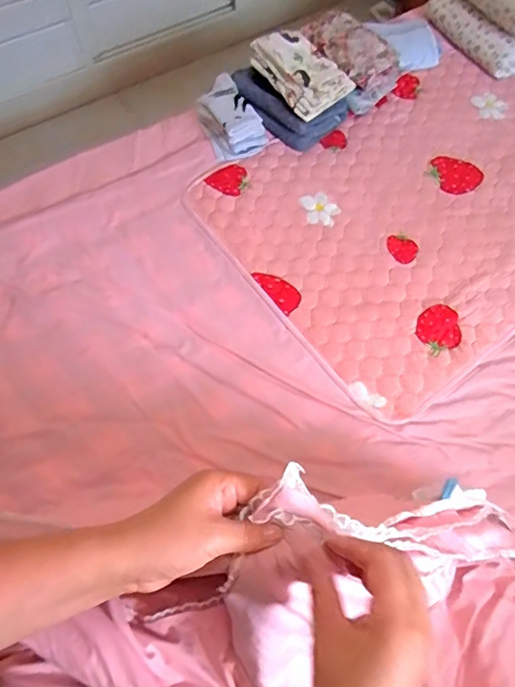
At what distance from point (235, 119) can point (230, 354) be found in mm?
559

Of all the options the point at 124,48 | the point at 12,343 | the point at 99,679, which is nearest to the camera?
the point at 99,679

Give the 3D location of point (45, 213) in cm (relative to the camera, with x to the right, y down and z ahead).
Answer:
(-45.5, -28.0, 106.0)

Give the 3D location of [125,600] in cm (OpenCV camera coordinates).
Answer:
(-18.6, 36.4, 69.7)

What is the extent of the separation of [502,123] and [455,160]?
191 mm

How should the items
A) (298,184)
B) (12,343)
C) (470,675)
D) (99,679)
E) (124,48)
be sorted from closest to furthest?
(99,679) < (470,675) < (12,343) < (298,184) < (124,48)

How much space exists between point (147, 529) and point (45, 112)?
192.3cm

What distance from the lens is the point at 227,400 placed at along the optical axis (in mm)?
890

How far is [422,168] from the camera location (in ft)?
3.849

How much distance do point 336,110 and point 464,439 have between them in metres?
0.780

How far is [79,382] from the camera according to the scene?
2.928 ft

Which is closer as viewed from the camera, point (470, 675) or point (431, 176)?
point (470, 675)

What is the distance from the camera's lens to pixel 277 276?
102.8cm

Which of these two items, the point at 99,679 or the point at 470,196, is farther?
the point at 470,196

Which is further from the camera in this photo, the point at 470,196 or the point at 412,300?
the point at 470,196

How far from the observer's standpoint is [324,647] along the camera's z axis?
300 mm

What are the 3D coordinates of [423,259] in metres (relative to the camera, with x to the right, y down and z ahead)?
(0.363, -0.183, 1.076)

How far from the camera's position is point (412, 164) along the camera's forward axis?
1181 millimetres

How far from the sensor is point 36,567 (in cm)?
31.6

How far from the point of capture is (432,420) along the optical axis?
0.909 meters

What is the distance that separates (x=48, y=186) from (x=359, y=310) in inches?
29.18

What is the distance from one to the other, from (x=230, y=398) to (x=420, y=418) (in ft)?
1.148

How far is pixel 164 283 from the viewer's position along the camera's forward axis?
99.4 centimetres
